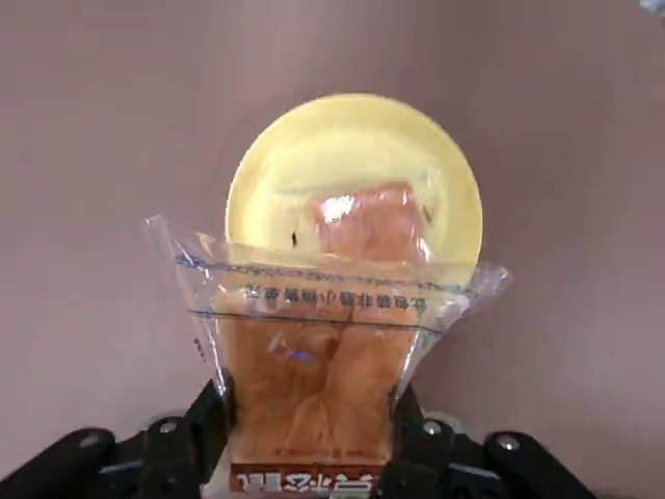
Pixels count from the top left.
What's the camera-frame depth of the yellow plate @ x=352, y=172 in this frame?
The depth is 30.0 cm.
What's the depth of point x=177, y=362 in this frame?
The depth is 29.9 cm.
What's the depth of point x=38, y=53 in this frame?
The depth is 29.1 cm.
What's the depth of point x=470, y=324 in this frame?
The depth is 31.3 cm.
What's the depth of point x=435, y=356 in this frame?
The depth is 31.2 cm.
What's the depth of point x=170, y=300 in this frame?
The depth is 29.8 cm.
